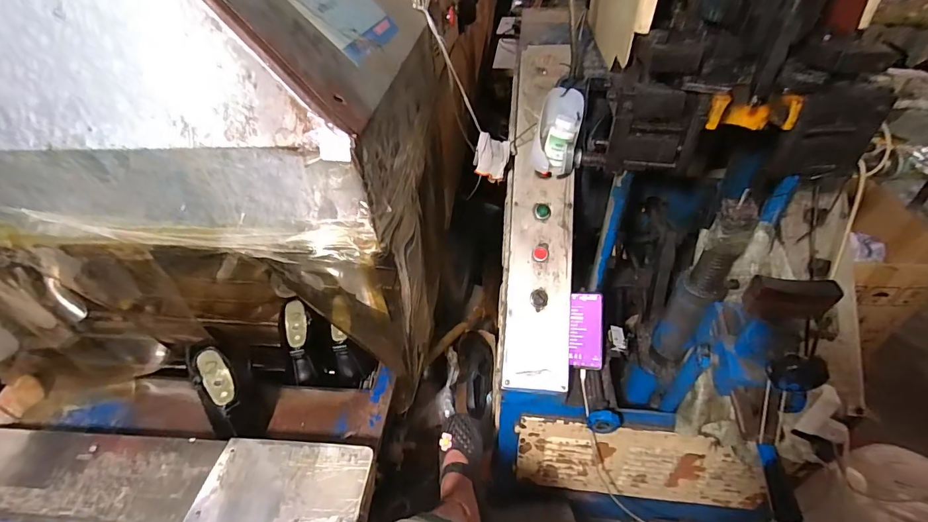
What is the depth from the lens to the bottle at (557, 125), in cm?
85.7
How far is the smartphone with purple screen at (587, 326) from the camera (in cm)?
90.2
